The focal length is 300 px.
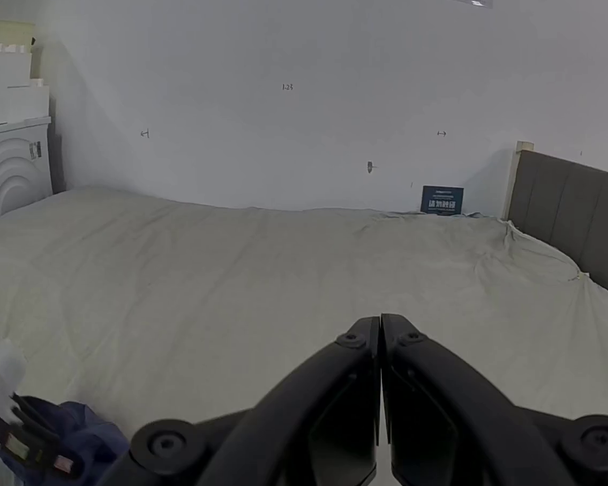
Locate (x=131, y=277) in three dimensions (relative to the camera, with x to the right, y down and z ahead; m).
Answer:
(-0.411, 0.095, 0.667)

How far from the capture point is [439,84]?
3.123 ft

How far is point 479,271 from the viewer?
678 mm

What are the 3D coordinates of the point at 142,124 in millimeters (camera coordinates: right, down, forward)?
(-743, -470, 1186)

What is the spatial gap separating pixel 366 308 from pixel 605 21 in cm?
167.6

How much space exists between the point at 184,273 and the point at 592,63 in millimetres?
1775

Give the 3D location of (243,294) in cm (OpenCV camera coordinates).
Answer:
(-12.9, 11.0, 64.3)

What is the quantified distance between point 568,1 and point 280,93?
136.7cm

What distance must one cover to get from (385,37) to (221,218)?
2.922 feet

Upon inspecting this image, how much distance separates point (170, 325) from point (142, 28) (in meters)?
1.239

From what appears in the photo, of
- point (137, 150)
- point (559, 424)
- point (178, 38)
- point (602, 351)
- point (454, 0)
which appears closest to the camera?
point (559, 424)

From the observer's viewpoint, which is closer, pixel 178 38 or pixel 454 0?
pixel 454 0

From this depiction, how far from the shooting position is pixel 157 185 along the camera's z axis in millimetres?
1283

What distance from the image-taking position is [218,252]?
2.694 feet

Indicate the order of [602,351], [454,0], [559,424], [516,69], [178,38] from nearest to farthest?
1. [559,424]
2. [602,351]
3. [454,0]
4. [516,69]
5. [178,38]

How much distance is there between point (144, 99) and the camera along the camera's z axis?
44.94 inches

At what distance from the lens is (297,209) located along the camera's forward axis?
1229 millimetres

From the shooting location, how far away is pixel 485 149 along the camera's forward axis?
1023 millimetres

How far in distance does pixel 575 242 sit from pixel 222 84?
4.362ft

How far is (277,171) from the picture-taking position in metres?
1.178

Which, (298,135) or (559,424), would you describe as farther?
(298,135)

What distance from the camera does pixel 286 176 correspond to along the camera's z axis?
3.879ft

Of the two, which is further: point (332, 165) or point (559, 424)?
point (332, 165)
